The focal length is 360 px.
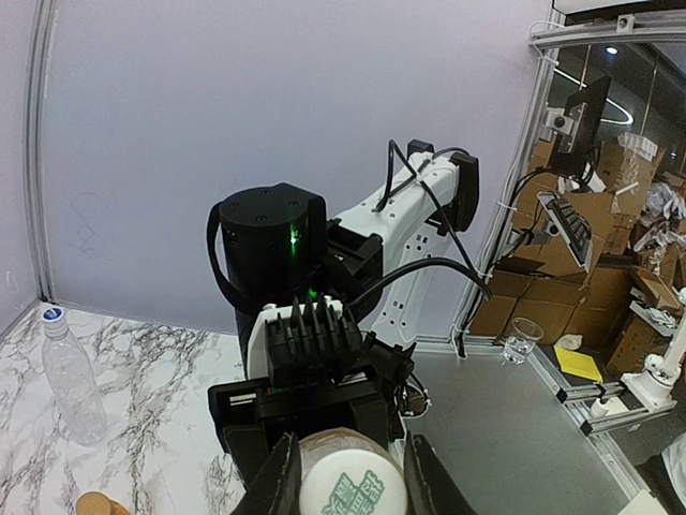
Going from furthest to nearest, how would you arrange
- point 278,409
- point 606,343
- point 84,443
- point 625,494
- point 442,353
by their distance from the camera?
point 606,343 → point 442,353 → point 625,494 → point 84,443 → point 278,409

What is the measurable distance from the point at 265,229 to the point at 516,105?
66.0 centimetres

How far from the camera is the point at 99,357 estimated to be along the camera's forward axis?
1.766 ft

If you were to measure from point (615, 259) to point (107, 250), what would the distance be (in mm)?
3191

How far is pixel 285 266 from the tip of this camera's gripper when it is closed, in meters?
0.14

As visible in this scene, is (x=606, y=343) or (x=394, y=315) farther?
(x=606, y=343)

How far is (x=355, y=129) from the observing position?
63.2 cm

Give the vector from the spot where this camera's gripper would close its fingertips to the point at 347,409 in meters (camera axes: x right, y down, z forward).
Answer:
(-0.002, 0.024, 0.089)

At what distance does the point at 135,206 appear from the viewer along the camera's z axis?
2.080 ft

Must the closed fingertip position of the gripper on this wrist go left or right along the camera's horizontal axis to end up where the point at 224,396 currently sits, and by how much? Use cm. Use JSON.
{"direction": "left", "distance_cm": 6.9}

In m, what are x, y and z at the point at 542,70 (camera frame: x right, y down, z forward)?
(0.398, -0.400, 0.601)

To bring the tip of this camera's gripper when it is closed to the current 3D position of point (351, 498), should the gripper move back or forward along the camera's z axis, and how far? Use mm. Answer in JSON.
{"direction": "back", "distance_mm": 17}

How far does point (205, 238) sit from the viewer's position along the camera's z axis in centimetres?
68.3

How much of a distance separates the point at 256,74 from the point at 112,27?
31.7 centimetres

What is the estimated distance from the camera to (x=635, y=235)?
2.36 meters

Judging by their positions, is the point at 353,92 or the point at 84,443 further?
the point at 353,92

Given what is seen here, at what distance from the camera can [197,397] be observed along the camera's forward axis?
21.03 inches

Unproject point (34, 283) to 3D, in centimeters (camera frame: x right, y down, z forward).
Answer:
(-73.4, 4.5, 62.2)

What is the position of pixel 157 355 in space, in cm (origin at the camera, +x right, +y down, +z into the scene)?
(-35.7, 16.9, 59.3)

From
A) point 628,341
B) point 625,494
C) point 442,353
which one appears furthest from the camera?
point 628,341

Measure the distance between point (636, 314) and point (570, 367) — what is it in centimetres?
69.0

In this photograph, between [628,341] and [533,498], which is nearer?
[533,498]

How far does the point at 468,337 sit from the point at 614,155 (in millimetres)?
2374

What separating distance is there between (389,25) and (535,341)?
0.75m

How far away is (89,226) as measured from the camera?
0.63 m

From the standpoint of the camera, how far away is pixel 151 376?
21.46 inches

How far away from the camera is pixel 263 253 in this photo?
0.692ft
